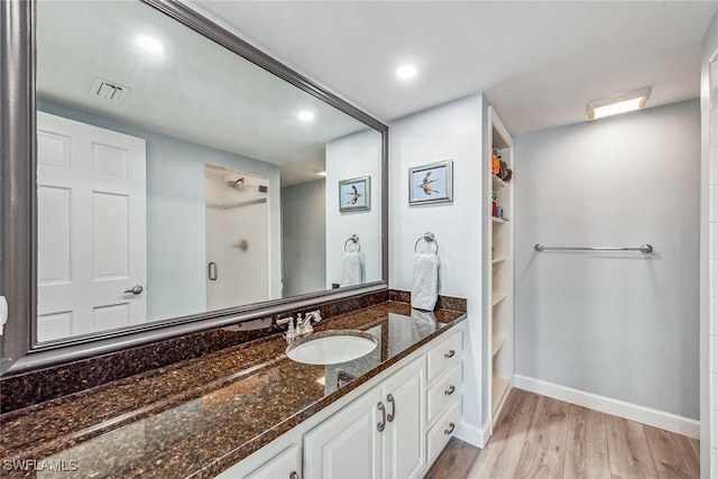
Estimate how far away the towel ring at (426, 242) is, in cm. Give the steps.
Endpoints: (413, 247), (439, 247)
True size ~ 17.2 cm
Size in the image = 439 - 413 = 26 px
Focal length ~ 290 px
Distance from the camera = focal length * true size / size in the image = 290 * 17.2 / 26 = 191.8 cm
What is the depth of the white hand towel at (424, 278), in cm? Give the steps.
Endpoints: (426, 253), (424, 311)
True size ~ 37.9 cm
Size in the image = sqrt((426 - 424)**2 + (311 - 253)**2) = 58 px
Distance from the camera = focal length * true size / size in the image = 290 * 37.9 / 58 = 189.5 cm
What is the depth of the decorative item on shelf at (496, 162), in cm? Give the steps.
Endpoints: (495, 148), (495, 175)
True size ~ 19.2 cm
Size in the image = 175 - 148 = 27 px
Distance from the camera = focal length * true size / size in the image = 290 * 19.2 / 27 = 206.2 cm
